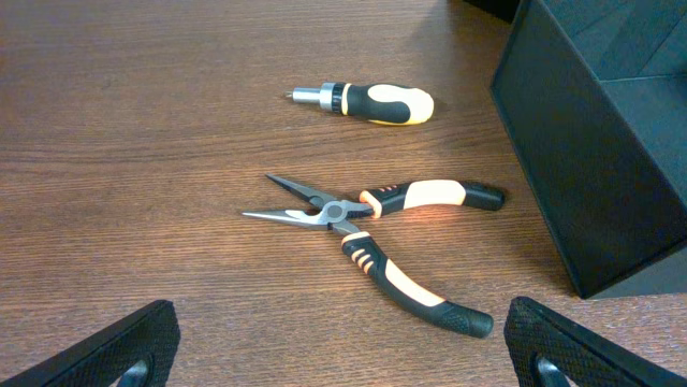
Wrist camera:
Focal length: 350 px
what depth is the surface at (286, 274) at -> About 21.1 centimeters.
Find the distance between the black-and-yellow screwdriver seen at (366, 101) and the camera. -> About 25.7 centimeters.
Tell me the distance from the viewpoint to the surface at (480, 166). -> About 25.1 centimeters.
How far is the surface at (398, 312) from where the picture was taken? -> About 19.7 centimeters.
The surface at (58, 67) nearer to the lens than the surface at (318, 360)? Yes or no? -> No.
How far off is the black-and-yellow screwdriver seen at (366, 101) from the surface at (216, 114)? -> About 12.7 centimeters.
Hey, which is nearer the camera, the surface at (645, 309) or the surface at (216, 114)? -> The surface at (645, 309).
